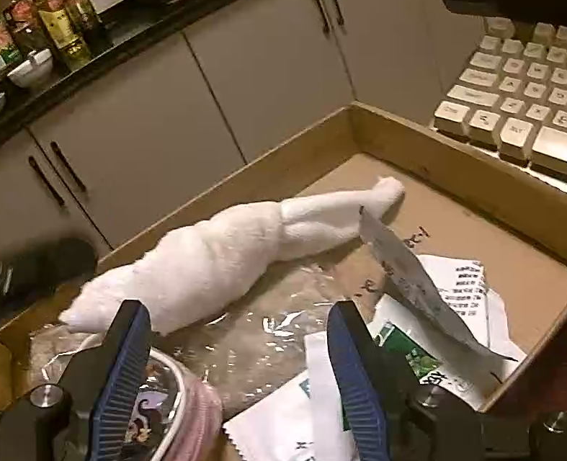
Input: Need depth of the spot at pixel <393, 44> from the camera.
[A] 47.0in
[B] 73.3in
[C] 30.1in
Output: A
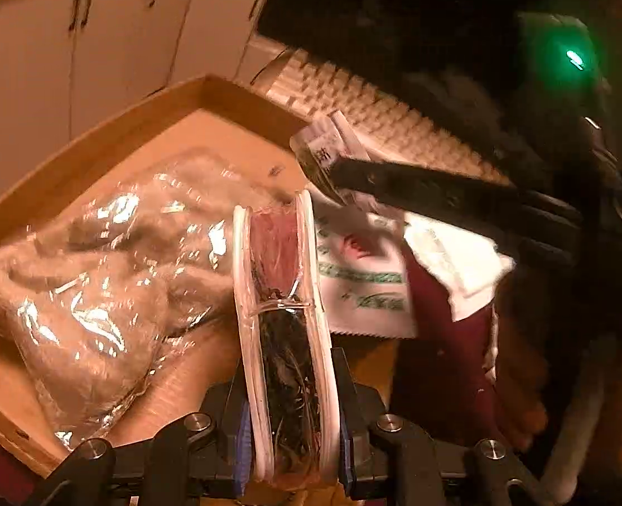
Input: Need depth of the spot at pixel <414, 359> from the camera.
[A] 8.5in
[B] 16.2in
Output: A
